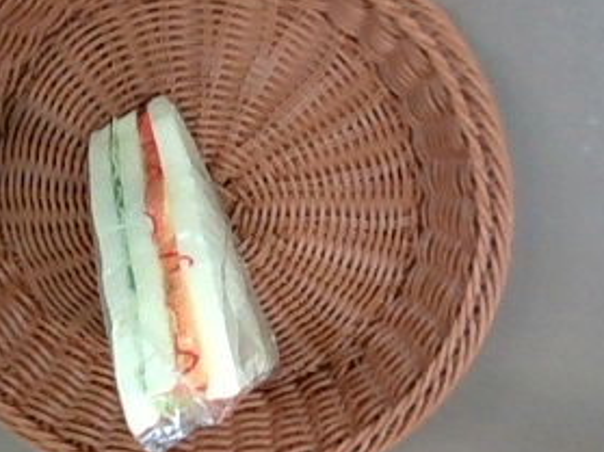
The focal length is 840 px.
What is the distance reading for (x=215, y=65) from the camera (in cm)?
39.8

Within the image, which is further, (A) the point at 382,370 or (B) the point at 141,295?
(A) the point at 382,370

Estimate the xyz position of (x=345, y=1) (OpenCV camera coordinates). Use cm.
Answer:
(1.9, -9.9, 36.8)

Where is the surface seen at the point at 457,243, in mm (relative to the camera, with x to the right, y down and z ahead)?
(72, 8, 394)

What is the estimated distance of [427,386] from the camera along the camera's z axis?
1.304 feet

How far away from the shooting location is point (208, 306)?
34.5 centimetres

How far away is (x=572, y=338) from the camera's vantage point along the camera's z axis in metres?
0.451

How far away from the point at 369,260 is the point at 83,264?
0.148 metres

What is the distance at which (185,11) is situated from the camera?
0.393 metres

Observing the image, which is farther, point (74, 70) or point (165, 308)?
point (74, 70)

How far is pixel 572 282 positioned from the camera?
1.448 ft

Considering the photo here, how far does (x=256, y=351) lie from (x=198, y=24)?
0.155 m

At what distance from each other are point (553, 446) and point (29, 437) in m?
0.282

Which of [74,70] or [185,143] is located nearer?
[185,143]

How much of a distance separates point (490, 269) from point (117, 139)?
0.181 meters

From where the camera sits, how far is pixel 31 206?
42.8cm

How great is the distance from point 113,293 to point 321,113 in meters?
0.130

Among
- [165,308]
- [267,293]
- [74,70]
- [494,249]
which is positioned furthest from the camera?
[267,293]

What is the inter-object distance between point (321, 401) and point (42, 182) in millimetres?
181

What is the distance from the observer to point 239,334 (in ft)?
1.161

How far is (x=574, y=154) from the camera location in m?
0.420

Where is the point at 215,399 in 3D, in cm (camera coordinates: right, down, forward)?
(-3.4, 6.8, 33.2)

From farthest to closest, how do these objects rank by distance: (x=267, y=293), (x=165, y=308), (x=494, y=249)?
(x=267, y=293)
(x=494, y=249)
(x=165, y=308)
